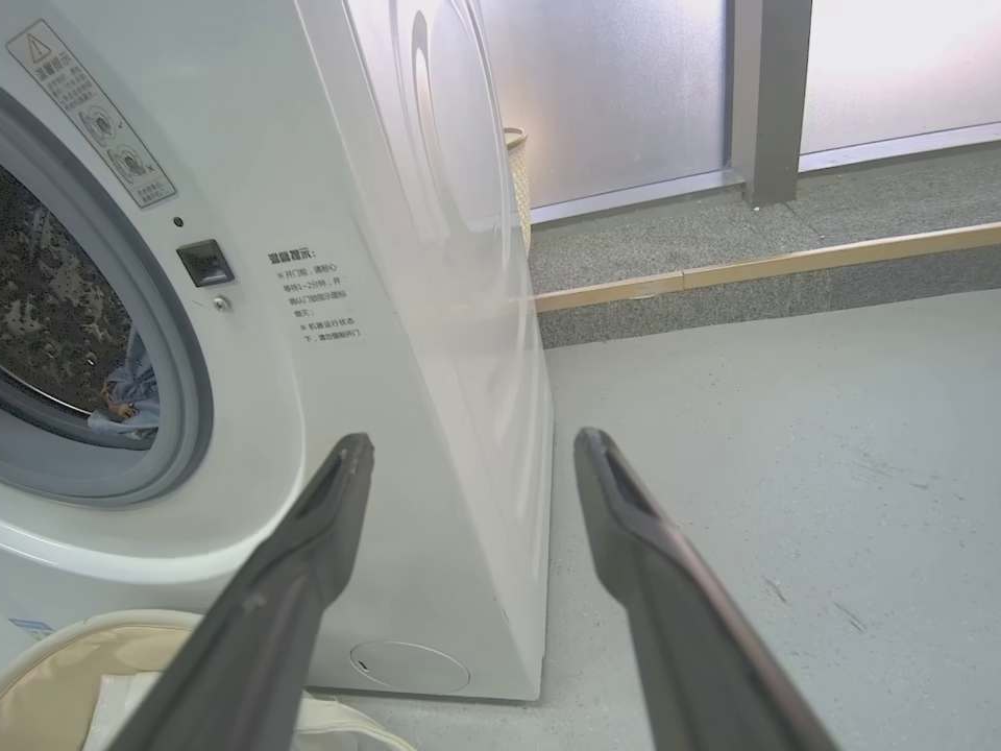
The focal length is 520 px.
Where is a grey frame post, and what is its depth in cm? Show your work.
Location: (774, 66)
Edges: (731, 103), (803, 103)
Size in the image = 803 - 731 = 72 px
True size ≈ 13.0 cm
Depth = focal length · true size / size in the image = 520 · 13.0 / 72 = 93.9 cm
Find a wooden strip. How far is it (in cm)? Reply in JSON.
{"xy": [621, 288], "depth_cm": 91.7}
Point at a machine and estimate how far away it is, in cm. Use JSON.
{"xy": [167, 251], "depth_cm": 26.0}
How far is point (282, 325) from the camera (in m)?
0.255
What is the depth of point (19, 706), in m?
0.426
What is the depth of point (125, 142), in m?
0.229
